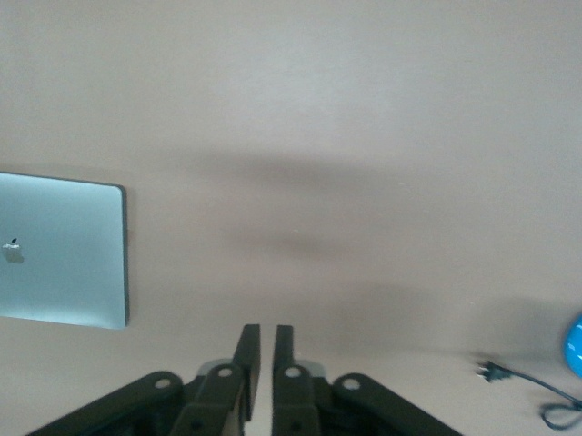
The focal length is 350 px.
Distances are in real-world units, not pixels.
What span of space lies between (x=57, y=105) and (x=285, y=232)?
32.7 centimetres

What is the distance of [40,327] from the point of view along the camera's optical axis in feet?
1.710

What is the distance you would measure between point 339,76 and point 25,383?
65.6 centimetres

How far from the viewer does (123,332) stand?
51.9 cm

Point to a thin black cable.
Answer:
(496, 371)

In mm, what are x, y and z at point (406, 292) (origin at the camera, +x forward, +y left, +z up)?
(490, -159, -103)

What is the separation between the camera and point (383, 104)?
424 mm

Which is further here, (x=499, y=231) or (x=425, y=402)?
(x=425, y=402)

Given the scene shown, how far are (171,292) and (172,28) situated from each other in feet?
1.123

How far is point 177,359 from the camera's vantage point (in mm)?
529

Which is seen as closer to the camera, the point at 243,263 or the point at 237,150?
the point at 237,150

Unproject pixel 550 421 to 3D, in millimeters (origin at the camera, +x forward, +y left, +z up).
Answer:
(540, -397, -313)

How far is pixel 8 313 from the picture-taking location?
50.4cm

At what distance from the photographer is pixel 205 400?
10.2 centimetres

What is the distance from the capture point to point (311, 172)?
44.9 centimetres

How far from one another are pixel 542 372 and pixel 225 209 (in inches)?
20.58

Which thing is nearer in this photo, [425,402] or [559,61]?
[559,61]

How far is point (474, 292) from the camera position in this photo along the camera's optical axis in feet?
1.600
